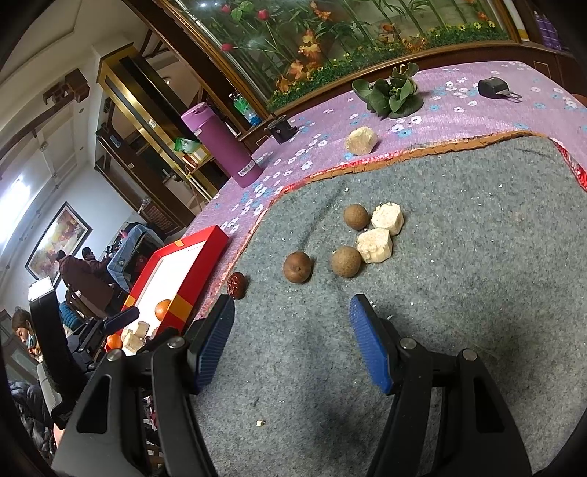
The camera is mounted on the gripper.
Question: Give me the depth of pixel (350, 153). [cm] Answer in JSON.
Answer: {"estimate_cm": 30.9}

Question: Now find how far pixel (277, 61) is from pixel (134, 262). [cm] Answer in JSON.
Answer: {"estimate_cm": 367.8}

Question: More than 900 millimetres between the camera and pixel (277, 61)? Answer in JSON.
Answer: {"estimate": true}

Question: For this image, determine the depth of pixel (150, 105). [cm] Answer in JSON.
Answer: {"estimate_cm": 164.9}

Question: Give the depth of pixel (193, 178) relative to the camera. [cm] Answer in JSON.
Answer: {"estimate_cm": 210.4}

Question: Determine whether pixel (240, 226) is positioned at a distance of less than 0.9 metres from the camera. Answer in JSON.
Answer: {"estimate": true}

